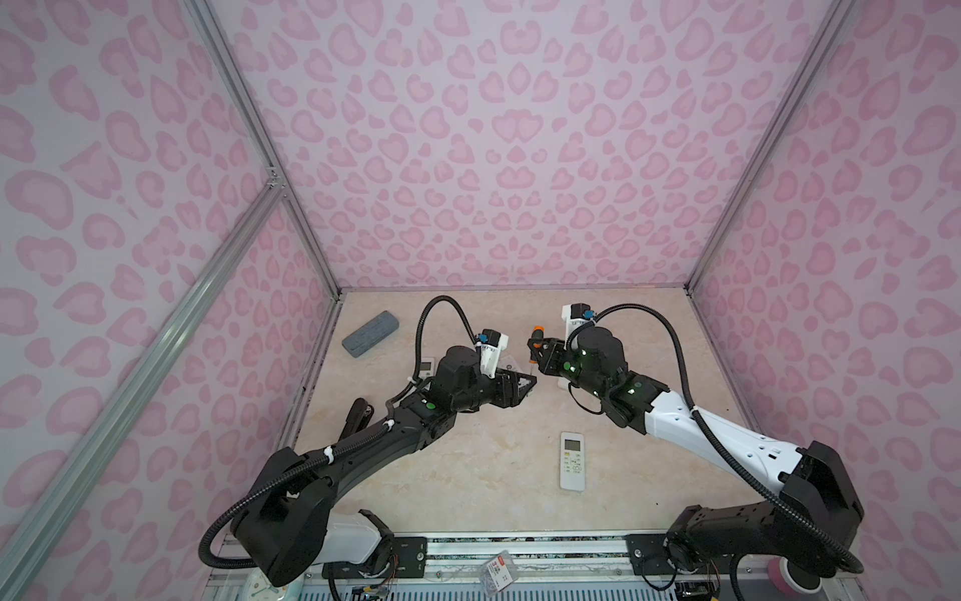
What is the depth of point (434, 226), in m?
1.088
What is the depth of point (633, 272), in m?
1.234
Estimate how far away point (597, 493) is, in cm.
82.8
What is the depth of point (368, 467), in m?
0.501
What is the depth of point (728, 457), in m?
0.450
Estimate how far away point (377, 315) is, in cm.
112.5
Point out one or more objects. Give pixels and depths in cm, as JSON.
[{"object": "grey rectangular sponge block", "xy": [363, 338], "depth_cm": 106.9}]
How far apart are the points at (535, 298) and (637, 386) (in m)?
0.644
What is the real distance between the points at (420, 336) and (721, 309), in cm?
96.5
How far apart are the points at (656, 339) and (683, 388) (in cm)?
57.4
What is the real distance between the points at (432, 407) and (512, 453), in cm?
34.6
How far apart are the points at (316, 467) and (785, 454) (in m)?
0.563
